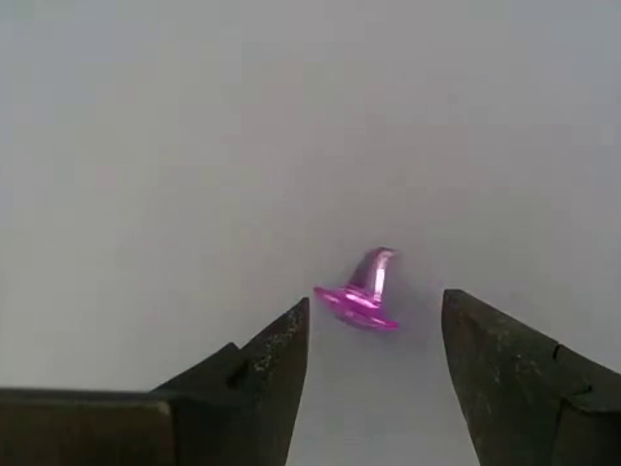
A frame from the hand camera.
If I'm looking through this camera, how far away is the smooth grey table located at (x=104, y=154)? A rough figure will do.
5 inches
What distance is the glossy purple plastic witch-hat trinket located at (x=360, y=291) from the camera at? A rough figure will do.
4 inches
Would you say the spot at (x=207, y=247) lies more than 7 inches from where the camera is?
no
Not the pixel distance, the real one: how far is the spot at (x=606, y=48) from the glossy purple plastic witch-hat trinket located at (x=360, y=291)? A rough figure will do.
4 inches
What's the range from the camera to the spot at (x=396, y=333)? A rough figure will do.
4 inches
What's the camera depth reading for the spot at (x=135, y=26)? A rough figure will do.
5 inches
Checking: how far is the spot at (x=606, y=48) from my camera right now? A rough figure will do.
5 inches
